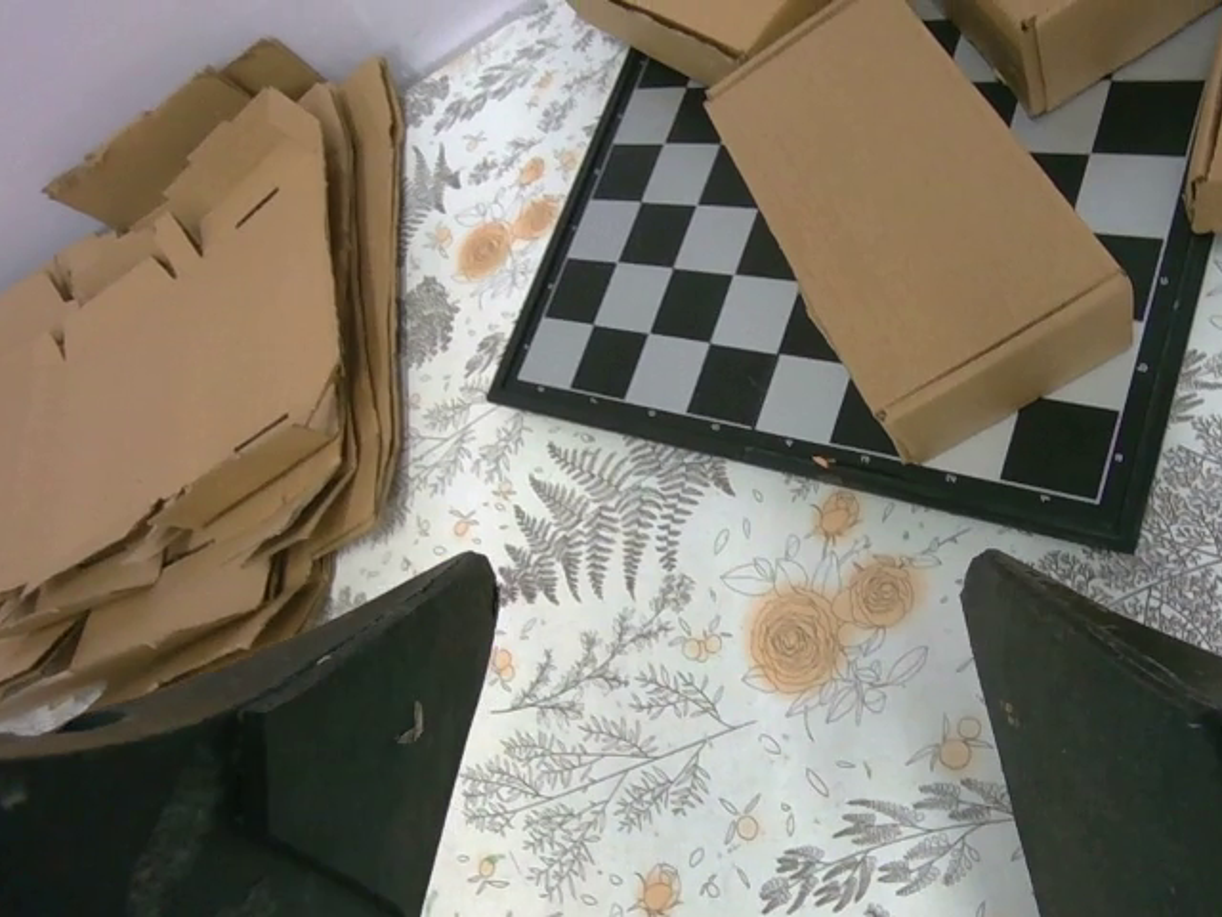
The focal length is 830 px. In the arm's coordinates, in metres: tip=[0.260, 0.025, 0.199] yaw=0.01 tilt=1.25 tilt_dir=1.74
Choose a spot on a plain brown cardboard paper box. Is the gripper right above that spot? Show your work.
Plain brown cardboard paper box: at (1054, 42)
Spot straight below the gripper: (951, 670)
Gap right in the image ≈ 0.071 m
Gap up in the image ≈ 0.224 m
Image right, in the arm's axes = (cos(yaw), sin(yaw)) = (cos(0.01), sin(0.01)) = (1.000, 0.010)
Image up, in the arm's axes = (-sin(yaw), cos(yaw)) = (-0.010, 1.000)
Move = gap right × image right + gap up × image up = 0.071 × (1.000, 0.010) + 0.224 × (-0.010, 1.000) = (0.069, 0.225) m
Goal = tip + move = (0.260, 0.025) + (0.069, 0.225) = (0.329, 0.250) m
Distance to move = √(0.069² + 0.225²) = 0.235 m
Lined up (within 0.02 m)? 0.235 ≥ 0.02, so no
